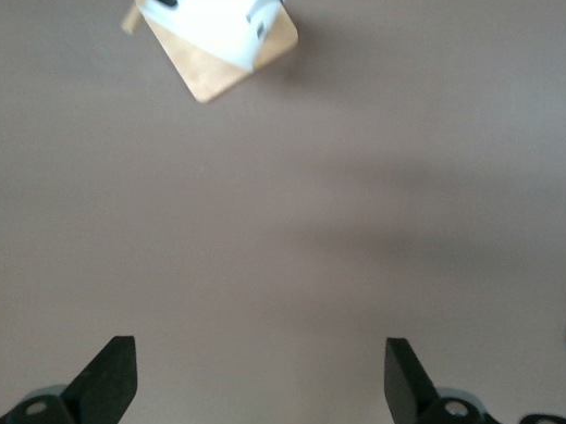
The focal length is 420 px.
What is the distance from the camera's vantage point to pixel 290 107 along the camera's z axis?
57.4 centimetres

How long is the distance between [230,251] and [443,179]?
1.055 feet

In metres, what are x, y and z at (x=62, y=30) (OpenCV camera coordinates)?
(-0.298, -0.245, 0.562)

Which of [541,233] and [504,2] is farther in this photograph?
[541,233]

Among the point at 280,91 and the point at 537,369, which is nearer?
the point at 280,91

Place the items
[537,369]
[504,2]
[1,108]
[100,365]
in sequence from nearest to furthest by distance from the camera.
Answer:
[100,365], [504,2], [1,108], [537,369]

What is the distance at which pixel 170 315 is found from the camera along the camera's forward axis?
649 millimetres

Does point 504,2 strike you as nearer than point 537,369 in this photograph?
Yes

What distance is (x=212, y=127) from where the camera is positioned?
0.58 meters

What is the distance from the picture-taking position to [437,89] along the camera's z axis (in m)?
0.56

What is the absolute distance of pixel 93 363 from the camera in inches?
5.18

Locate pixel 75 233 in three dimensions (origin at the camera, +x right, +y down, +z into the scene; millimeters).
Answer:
(-307, 31, 625)

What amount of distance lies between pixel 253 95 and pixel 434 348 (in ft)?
1.52

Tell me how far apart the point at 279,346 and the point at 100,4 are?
21.54 inches

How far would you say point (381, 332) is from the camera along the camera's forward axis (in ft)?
2.10

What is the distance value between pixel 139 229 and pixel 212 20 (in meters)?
0.41

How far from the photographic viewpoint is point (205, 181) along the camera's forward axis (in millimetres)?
600

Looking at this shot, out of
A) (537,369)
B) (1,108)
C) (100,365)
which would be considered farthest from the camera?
(537,369)

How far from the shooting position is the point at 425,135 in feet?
1.89

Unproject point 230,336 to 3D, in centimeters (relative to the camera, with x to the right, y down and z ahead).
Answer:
(-8.1, 19.1, 65.3)

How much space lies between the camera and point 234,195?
1.981 ft

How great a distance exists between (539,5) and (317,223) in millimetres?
408

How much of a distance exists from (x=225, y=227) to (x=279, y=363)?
23.1cm
